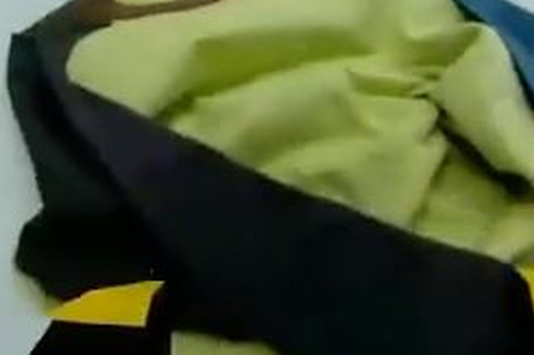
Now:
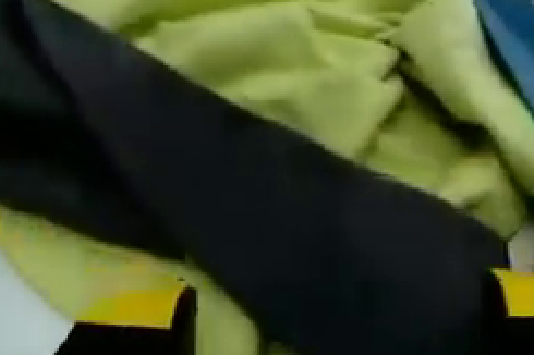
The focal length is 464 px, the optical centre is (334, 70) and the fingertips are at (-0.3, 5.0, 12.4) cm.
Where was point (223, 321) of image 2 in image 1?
out of view
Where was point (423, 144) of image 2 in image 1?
[469, 199]
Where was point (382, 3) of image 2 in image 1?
[416, 56]
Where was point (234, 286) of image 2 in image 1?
out of view
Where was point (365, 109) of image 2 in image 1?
[413, 174]
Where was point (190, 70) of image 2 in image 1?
[235, 150]
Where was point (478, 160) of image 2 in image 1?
[522, 209]
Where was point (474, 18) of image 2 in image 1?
[507, 63]
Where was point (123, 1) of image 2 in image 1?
[158, 80]
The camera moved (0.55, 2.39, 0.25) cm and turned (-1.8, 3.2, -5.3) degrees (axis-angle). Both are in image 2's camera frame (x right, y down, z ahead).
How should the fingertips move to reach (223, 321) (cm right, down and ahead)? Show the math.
In image 1: out of view, so can't triangulate
Depth ≈ 13.0 cm
Right of the camera ≈ -3.6 cm
Down from the camera ≈ 8.0 cm
Offset = (right, down, depth) - fingertips = (-3.6, 8.0, 13.0) - (-0.3, 5.0, 12.4) = (-3.3, 3.0, 0.6) cm
Between the fingers? no
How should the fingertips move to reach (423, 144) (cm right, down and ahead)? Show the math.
In image 1: (469, 199)
Lens distortion: too large to triangulate
Depth ≈ 20.2 cm
Right of the camera = (x - centre x) * depth / focal length = (423 - 334) * 20.2 / 464 = 3.9 cm
Down from the camera = (y - centre y) * depth / focal length = (144 - 70) * 20.2 / 464 = 3.2 cm
Offset = (right, down, depth) - fingertips = (3.9, 3.2, 20.2) - (-0.3, 5.0, 12.4) = (4.2, -1.8, 7.8) cm
Between the fingers? no
